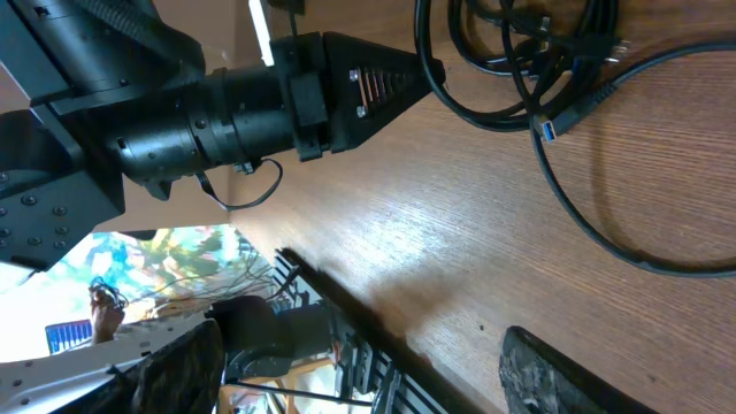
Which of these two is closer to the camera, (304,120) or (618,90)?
(304,120)

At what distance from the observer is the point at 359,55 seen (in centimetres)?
21.7

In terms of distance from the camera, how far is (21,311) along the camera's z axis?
2023mm

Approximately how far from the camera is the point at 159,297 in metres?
2.498

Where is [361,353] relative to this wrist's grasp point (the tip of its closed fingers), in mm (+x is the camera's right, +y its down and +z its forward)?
(-3, 133, 329)

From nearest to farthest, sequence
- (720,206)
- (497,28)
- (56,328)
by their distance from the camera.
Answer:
(720,206), (497,28), (56,328)

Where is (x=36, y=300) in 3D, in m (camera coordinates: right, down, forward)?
(-1.832, 0.529, 2.060)

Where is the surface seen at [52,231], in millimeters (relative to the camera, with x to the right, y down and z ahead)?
(-170, 14, 201)

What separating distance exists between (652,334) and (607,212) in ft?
0.252

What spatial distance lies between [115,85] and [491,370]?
1.096 ft

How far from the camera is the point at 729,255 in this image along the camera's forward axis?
7.60 inches

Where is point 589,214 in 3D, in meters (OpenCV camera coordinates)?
(0.150, 0.006, 0.248)

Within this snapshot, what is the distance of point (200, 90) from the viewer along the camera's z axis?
0.661 feet

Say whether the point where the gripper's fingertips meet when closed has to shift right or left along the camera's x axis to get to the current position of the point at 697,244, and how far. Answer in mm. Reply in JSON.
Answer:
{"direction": "right", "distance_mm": 183}

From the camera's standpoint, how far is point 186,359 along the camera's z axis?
0.075m

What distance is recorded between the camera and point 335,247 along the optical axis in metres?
0.522

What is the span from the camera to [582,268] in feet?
0.830

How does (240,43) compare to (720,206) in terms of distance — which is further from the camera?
(240,43)

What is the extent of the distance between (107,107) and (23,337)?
2.629m

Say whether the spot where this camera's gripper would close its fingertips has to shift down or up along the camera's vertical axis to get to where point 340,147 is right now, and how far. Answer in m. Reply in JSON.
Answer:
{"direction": "up", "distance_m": 0.070}

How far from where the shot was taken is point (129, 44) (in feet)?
0.570

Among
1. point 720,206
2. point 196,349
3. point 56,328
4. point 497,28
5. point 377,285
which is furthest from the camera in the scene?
point 56,328

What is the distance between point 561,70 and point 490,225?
12.8 centimetres

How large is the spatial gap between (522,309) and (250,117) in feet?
0.799

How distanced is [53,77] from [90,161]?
0.139 ft

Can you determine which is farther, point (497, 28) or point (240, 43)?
point (240, 43)

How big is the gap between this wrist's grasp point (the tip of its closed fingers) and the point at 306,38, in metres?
0.165
